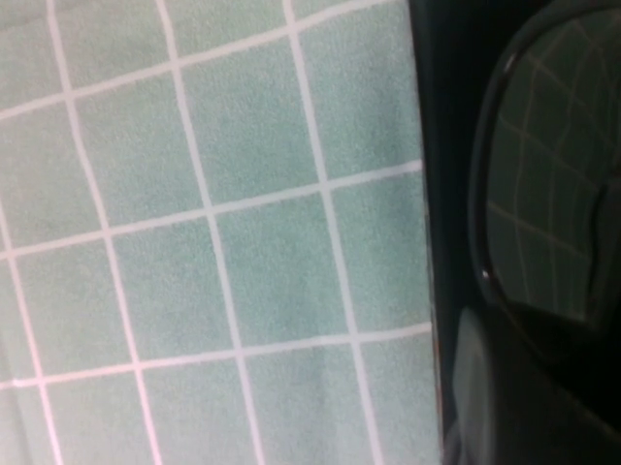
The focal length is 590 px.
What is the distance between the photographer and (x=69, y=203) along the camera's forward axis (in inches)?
8.21

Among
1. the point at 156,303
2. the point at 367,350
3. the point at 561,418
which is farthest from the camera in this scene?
the point at 156,303

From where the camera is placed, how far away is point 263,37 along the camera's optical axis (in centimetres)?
18.1

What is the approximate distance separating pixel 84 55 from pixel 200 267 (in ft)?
0.268

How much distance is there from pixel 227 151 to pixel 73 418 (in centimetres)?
11.6

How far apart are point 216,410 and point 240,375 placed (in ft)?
0.052

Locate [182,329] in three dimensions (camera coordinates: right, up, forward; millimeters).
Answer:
(-43, -29, 201)

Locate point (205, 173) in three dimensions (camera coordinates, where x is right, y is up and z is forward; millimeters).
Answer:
(-34, 23, 192)

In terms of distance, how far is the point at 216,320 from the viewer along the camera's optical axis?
0.197m

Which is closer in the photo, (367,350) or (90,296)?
(367,350)

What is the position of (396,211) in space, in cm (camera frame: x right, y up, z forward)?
(2.6, 1.0, 17.5)

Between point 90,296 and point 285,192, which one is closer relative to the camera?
point 285,192

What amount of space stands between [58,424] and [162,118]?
12.1 cm

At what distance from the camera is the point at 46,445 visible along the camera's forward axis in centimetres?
22.4

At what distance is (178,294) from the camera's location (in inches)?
7.88

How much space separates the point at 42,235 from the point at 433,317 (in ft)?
0.461

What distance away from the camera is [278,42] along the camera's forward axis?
0.180 metres

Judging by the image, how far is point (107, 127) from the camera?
0.201m

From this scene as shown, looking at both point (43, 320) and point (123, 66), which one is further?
point (43, 320)

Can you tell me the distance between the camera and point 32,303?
21.8 cm

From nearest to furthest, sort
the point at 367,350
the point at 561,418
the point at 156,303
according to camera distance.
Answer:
1. the point at 561,418
2. the point at 367,350
3. the point at 156,303

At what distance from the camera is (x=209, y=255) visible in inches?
7.69

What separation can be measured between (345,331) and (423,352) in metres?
0.024
